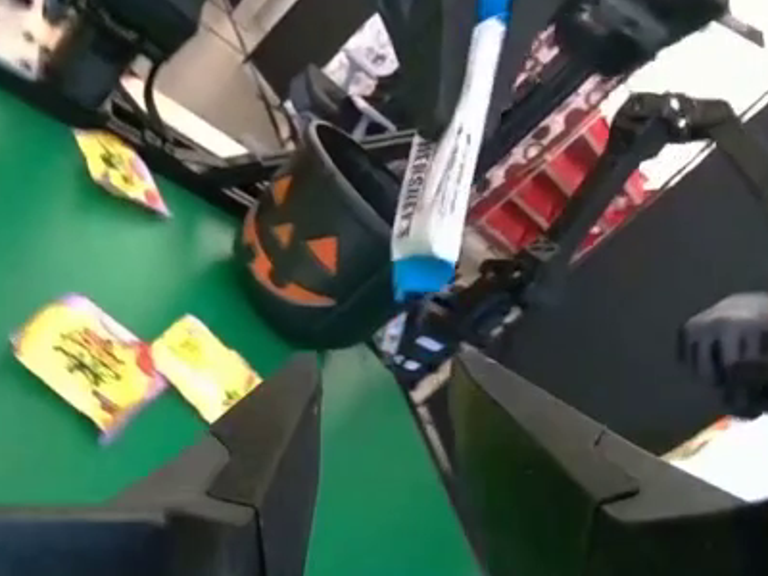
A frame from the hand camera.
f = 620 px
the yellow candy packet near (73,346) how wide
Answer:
0.075 m or so.
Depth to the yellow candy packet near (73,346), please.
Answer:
Around 0.337 m.
